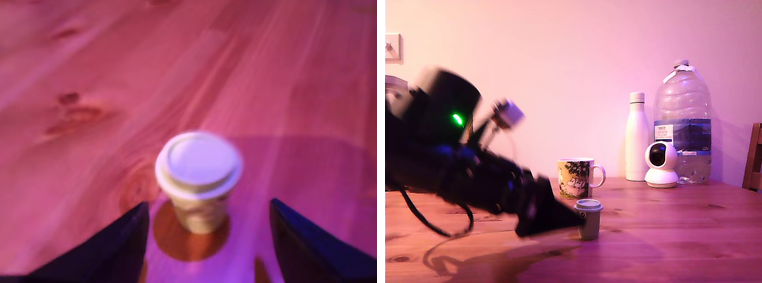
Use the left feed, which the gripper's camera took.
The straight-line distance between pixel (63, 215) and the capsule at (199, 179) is 8 centimeters.
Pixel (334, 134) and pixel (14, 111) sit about 21 centimeters from each other.
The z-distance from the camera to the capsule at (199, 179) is 12 centimeters.
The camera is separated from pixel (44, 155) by 20 centimeters.
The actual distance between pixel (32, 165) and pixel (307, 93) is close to 18 centimeters.
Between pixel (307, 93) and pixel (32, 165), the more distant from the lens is pixel (307, 93).
